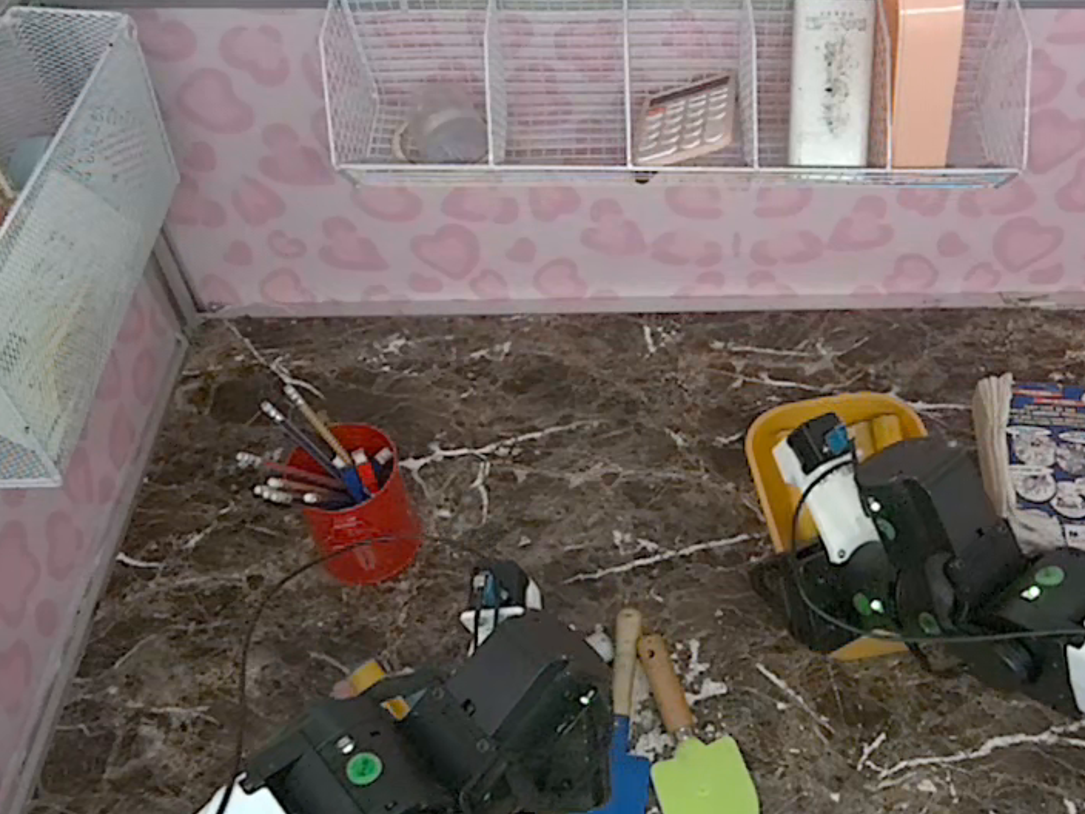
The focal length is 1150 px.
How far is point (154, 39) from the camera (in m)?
1.027
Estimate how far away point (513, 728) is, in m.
0.566
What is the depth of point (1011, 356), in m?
1.193
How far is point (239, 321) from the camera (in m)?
1.241
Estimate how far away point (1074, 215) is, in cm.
119.7
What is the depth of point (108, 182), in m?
0.942
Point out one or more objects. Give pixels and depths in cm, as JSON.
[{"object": "round glass jar", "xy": [433, 134], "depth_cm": 94.8}, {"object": "white box in shelf", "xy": [831, 37], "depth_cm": 93.2}, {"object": "small brown palette", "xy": [678, 124], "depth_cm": 96.5}, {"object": "red pen cup", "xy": [369, 541], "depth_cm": 106.8}]
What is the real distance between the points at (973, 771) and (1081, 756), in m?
0.090
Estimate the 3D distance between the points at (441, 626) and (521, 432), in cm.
22.1
